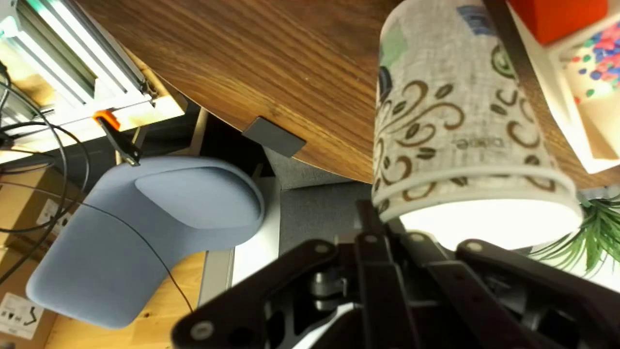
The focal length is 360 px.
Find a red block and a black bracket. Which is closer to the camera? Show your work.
Red block: at (557, 21), depth ≈ 17.2 cm
Black bracket: at (273, 138), depth ≈ 31.2 cm
Depths: 17.2 < 31.2
Closer to the camera: red block
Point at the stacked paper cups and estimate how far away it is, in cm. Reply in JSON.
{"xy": [460, 112], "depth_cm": 14.0}
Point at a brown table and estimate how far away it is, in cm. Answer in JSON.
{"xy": [290, 72], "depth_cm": 26.2}
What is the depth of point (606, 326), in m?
0.087
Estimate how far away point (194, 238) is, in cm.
191.9
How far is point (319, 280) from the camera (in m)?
0.117
